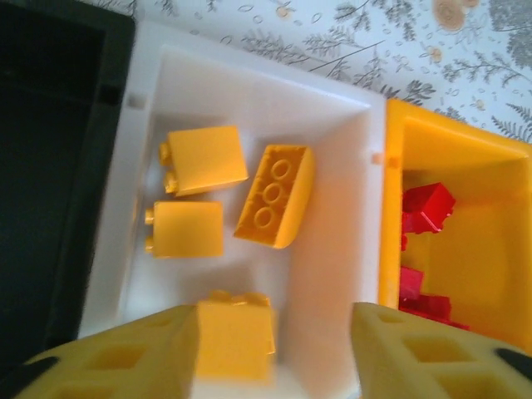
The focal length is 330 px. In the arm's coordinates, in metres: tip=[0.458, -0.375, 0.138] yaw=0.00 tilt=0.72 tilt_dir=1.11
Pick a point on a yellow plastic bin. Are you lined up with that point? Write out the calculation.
Yellow plastic bin: pixel (475, 262)
Going straight down, the gripper lands at: (209, 289)
Offset right in the image ~ 0.178 m
Offset up in the image ~ 0.013 m
Image right, in the arm's axes = (cos(yaw), sin(yaw)) = (cos(0.00), sin(0.00)) = (1.000, 0.000)
Image up, in the arm's axes = (-sin(yaw), cos(yaw)) = (0.000, 1.000)
Move = offset right * image right + offset up * image up = 0.178 * (1.000, 0.000) + 0.013 * (0.000, 1.000) = (0.178, 0.013) m
Target = tip + move = (0.458, -0.375) + (0.178, 0.013) = (0.636, -0.362) m
Distance to move = sqrt(0.178**2 + 0.013**2) = 0.178 m
Lined up (within 0.02 m)? 0.178 >= 0.02, so no
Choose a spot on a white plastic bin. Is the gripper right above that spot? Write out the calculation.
White plastic bin: pixel (189, 82)
Going straight down, the gripper lands at: (209, 289)
Offset right in the image ~ -0.021 m
Offset up in the image ~ 0.100 m
Image right, in the arm's axes = (cos(yaw), sin(yaw)) = (cos(0.00), sin(0.00)) = (1.000, 0.000)
Image up, in the arm's axes = (-sin(yaw), cos(yaw)) = (0.000, 1.000)
Move = offset right * image right + offset up * image up = -0.021 * (1.000, 0.000) + 0.100 * (0.000, 1.000) = (-0.021, 0.100) m
Target = tip + move = (0.458, -0.375) + (-0.021, 0.100) = (0.437, -0.275) m
Distance to move = sqrt((-0.021)**2 + 0.100**2) = 0.102 m
Lined up (within 0.02 m)? 0.102 >= 0.02, so no
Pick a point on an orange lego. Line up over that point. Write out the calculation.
Orange lego: pixel (281, 187)
Going straight down, the gripper lands at: (209, 289)
Offset right in the image ~ 0.037 m
Offset up in the image ~ 0.059 m
Image right, in the arm's axes = (cos(yaw), sin(yaw)) = (cos(0.00), sin(0.00)) = (1.000, 0.000)
Image up, in the arm's axes = (-sin(yaw), cos(yaw)) = (0.000, 1.000)
Move = offset right * image right + offset up * image up = 0.037 * (1.000, 0.000) + 0.059 * (0.000, 1.000) = (0.037, 0.059) m
Target = tip + move = (0.458, -0.375) + (0.037, 0.059) = (0.495, -0.316) m
Distance to move = sqrt(0.037**2 + 0.059**2) = 0.070 m
Lined up before moving (within 0.02 m)? 0.070 >= 0.02, so no
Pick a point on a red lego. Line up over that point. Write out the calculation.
Red lego: pixel (427, 204)
Going straight down, the gripper lands at: (209, 289)
Offset right in the image ~ 0.147 m
Offset up in the image ~ 0.054 m
Image right, in the arm's axes = (cos(yaw), sin(yaw)) = (cos(0.00), sin(0.00)) = (1.000, 0.000)
Image up, in the arm's axes = (-sin(yaw), cos(yaw)) = (0.000, 1.000)
Move = offset right * image right + offset up * image up = 0.147 * (1.000, 0.000) + 0.054 * (0.000, 1.000) = (0.147, 0.054) m
Target = tip + move = (0.458, -0.375) + (0.147, 0.054) = (0.605, -0.321) m
Distance to move = sqrt(0.147**2 + 0.054**2) = 0.157 m
Lined up before moving (within 0.02 m)? 0.157 >= 0.02, so no
